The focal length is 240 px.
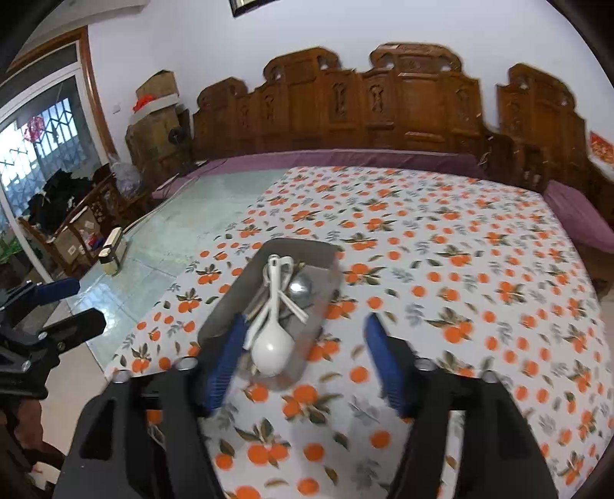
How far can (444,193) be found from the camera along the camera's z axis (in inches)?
19.65

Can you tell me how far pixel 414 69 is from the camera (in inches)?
33.69

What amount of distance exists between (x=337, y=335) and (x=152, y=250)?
1.840 ft

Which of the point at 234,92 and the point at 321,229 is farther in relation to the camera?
the point at 234,92

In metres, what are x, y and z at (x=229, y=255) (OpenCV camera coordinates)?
(-0.154, -0.008, 0.460)

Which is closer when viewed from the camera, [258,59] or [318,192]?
[318,192]

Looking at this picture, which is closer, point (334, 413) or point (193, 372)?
point (193, 372)

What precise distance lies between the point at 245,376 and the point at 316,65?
5.019 ft

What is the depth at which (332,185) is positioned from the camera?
613 millimetres

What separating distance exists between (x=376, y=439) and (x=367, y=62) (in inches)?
60.18

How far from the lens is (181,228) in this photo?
621mm

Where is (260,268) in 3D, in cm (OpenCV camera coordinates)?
(-7.0, 1.5, 36.7)

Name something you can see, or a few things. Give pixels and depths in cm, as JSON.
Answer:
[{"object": "tray", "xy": [307, 250], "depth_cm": 36.6}, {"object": "white spoon", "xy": [272, 352], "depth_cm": 25.3}]

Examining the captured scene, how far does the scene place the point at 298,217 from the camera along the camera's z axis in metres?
0.519

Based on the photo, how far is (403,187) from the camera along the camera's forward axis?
54.5 centimetres

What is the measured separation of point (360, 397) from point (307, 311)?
13.8 centimetres

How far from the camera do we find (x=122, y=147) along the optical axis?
149.1 cm

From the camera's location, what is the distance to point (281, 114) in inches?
52.12
